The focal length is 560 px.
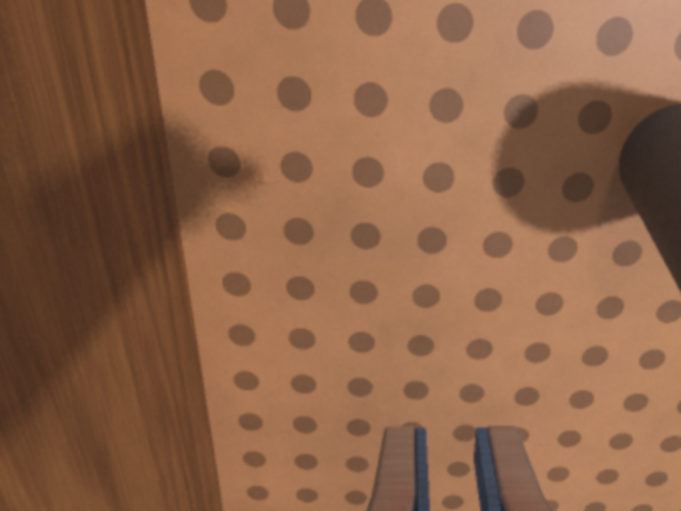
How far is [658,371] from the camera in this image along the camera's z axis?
1.073 feet

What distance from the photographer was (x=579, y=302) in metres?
0.310

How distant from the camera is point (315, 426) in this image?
37.9cm

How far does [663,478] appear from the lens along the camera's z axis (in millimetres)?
371

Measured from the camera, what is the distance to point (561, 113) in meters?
0.261

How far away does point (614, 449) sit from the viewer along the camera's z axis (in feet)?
1.190

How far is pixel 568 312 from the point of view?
31.4 cm

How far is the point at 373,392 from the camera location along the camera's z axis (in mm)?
359

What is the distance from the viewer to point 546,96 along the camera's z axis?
25.9cm
